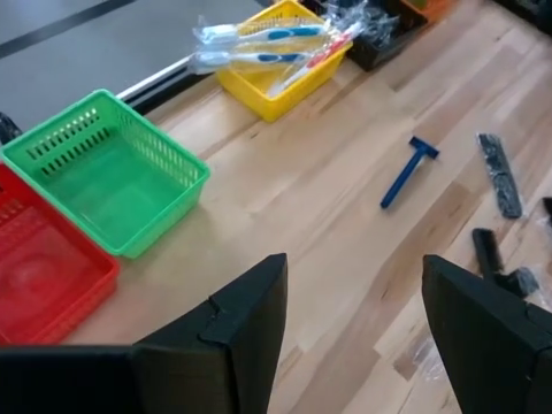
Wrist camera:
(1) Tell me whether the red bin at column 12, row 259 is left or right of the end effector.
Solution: left
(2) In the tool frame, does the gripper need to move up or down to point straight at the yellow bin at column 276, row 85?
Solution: up
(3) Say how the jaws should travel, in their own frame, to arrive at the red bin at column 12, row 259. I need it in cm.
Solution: 29.3 cm to the left; 10.3 cm down; 20.6 cm forward
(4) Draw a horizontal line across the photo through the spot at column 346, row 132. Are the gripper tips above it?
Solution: no
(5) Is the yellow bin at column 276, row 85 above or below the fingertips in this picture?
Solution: above
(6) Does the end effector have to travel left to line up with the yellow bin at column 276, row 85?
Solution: yes
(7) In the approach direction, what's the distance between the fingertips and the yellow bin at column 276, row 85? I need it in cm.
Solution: about 38.7 cm
